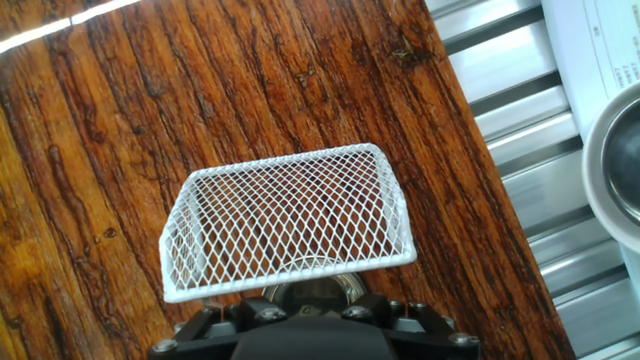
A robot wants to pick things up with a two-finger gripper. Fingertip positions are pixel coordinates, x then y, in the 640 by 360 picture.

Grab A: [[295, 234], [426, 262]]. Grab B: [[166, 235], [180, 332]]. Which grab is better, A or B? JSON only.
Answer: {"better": "A", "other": "off_balance"}

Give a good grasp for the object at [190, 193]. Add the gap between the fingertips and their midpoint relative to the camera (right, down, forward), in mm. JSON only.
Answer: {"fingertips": [[314, 132], [338, 281]], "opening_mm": 79, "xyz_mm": [2, 16, 237]}

